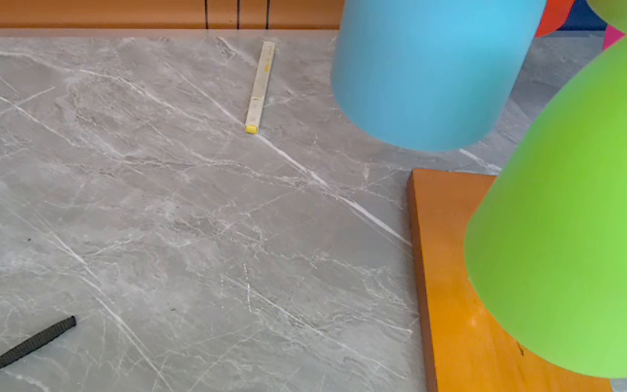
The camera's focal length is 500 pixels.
[request] Depth estimate for point (64, 96), please.
A) 18 centimeters
B) 35 centimeters
C) 25 centimeters
D) 49 centimeters
[reply] D) 49 centimeters
[request] Depth estimate for point (405, 337), please.
A) 24 centimeters
B) 57 centimeters
C) 88 centimeters
D) 37 centimeters
[reply] D) 37 centimeters
[request] Depth estimate for point (166, 132), please.
A) 47 centimeters
B) 107 centimeters
C) 71 centimeters
[reply] A) 47 centimeters
[request] Depth estimate for point (259, 139), please.
A) 48 centimeters
B) 69 centimeters
C) 99 centimeters
[reply] A) 48 centimeters
[request] Depth estimate for point (51, 238), please.
A) 352 centimeters
B) 168 centimeters
C) 38 centimeters
D) 80 centimeters
[reply] C) 38 centimeters
